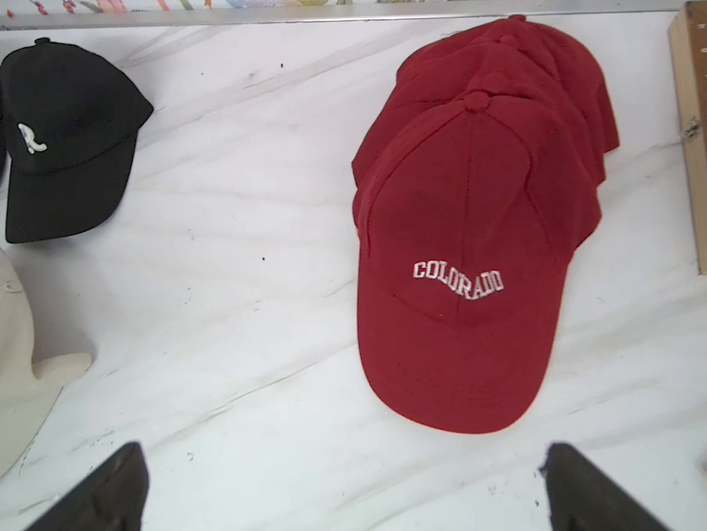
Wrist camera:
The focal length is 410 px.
the black cap seen at [76, 107] width estimate:
14.4cm
sensor-to-top button seen at [476, 99] distance:
26.3cm
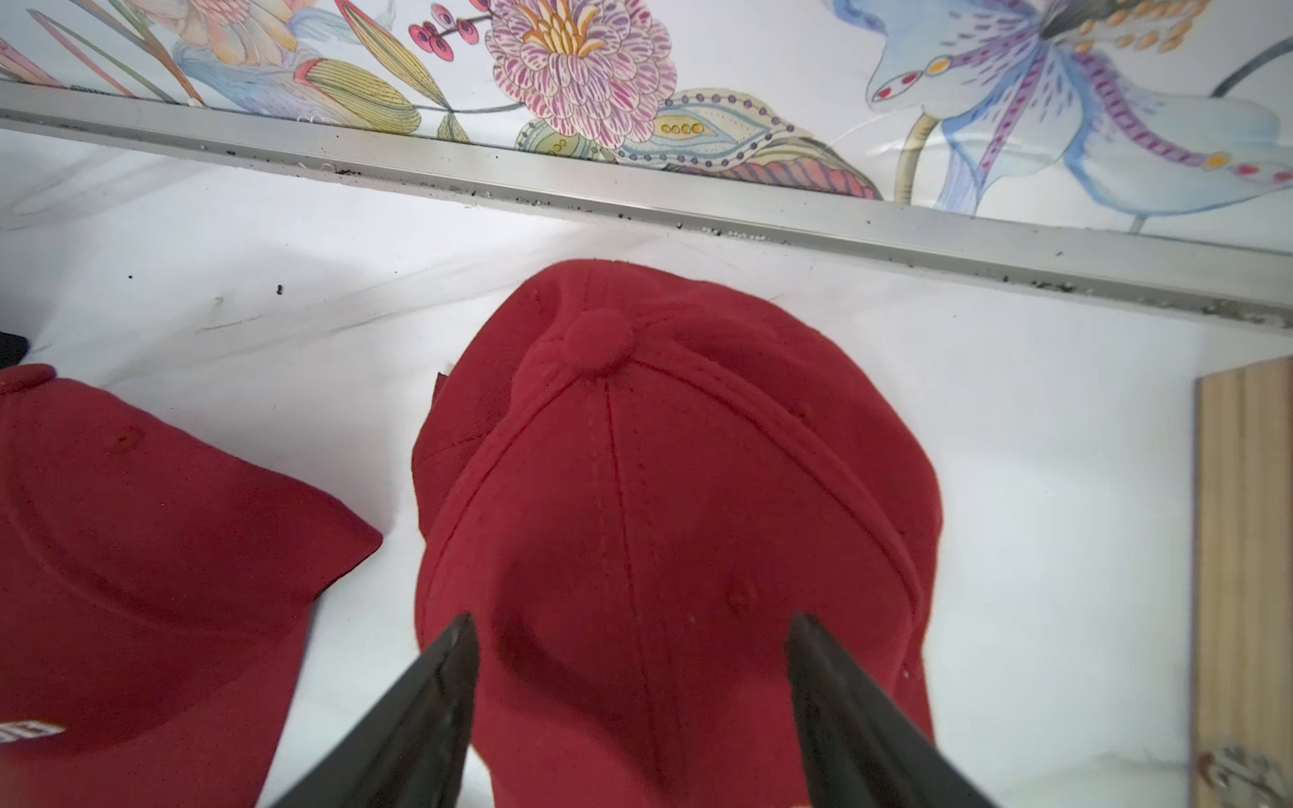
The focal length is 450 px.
the top button seen at [599, 338] width estimate:
1.6cm
sensor-to-red cap seen at [675, 481] distance:
9.6cm
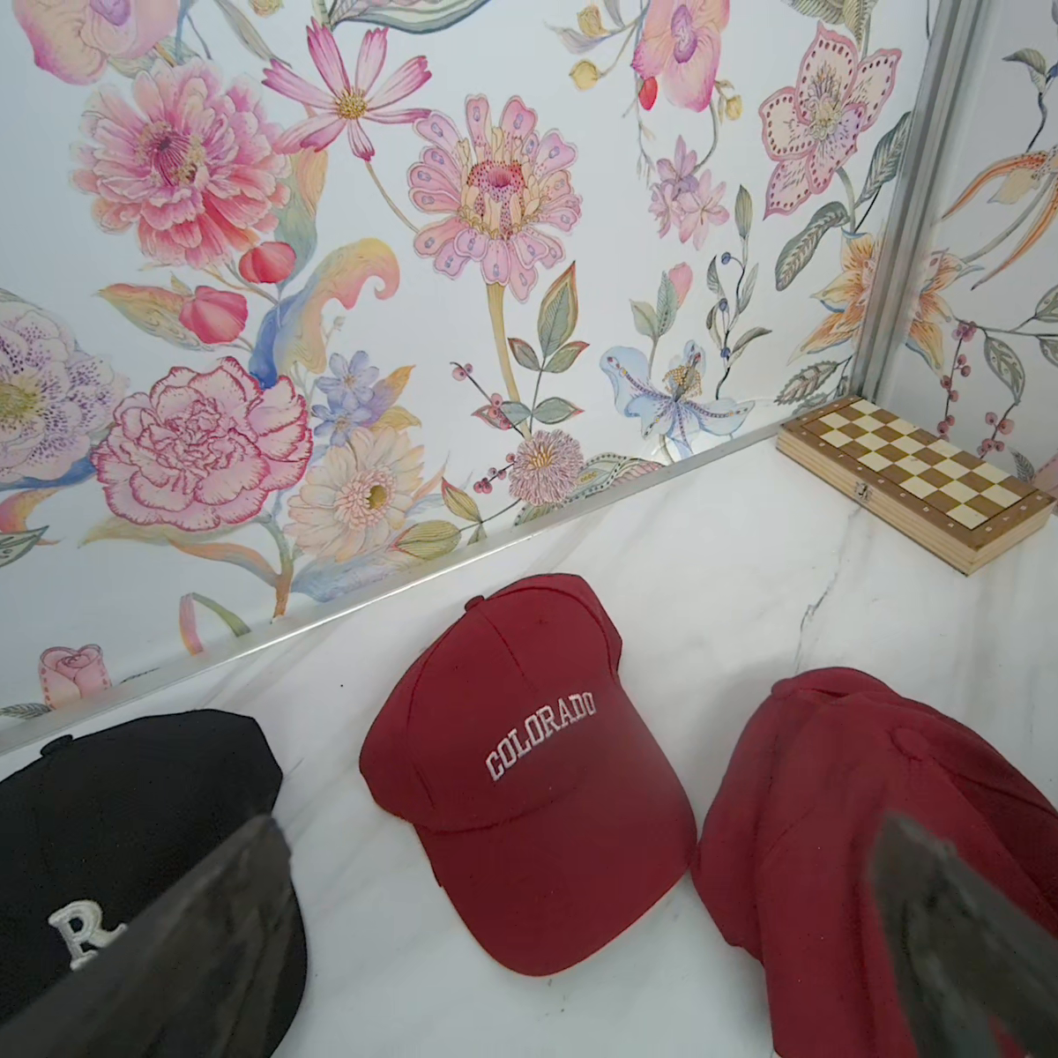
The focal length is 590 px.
the red cap seen at [511, 751] width estimate:
16.0cm
sensor-to-black cap seen at [88, 831] distance:
31.8cm
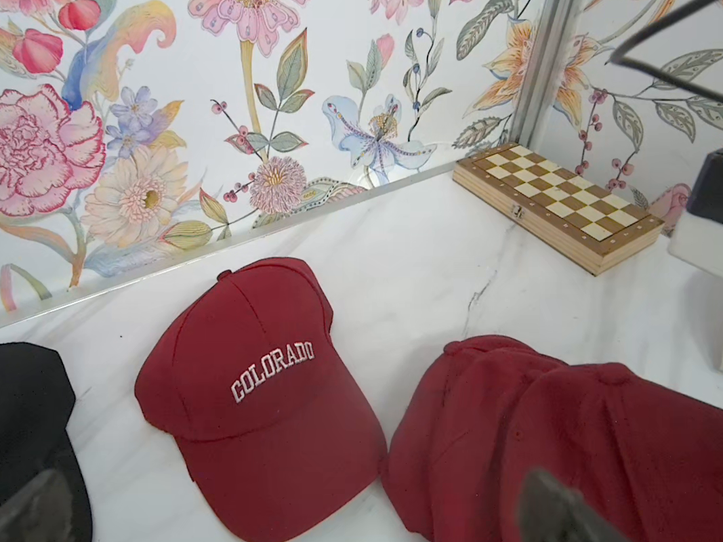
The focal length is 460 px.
sensor-to-red cap seen at [244, 383] distance:
36.6cm
